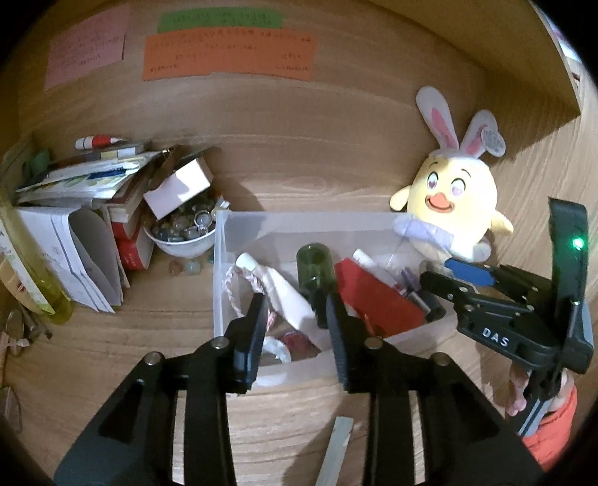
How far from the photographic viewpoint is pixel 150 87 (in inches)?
7.20

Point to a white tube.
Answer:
(279,288)

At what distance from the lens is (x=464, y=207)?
0.255 metres

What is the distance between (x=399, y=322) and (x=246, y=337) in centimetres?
18.7

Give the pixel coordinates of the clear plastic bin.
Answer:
(239, 221)

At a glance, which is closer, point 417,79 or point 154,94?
point 154,94

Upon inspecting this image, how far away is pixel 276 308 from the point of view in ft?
0.733

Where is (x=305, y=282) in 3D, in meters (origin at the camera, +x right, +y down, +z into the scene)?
(0.006, 0.039, 0.229)

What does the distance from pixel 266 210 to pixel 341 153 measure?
0.465 feet

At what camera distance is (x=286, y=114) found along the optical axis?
259 mm

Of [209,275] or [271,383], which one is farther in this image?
[209,275]

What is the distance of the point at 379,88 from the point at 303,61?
114 millimetres

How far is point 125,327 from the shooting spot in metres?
0.180

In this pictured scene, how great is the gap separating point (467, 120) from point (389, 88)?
19.4cm

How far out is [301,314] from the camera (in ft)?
0.711

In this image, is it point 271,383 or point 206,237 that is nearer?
point 271,383

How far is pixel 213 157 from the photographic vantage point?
0.886 feet

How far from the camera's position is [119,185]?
0.141 m

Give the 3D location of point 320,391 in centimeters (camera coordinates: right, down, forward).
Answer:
(1.9, 13.4, 17.6)
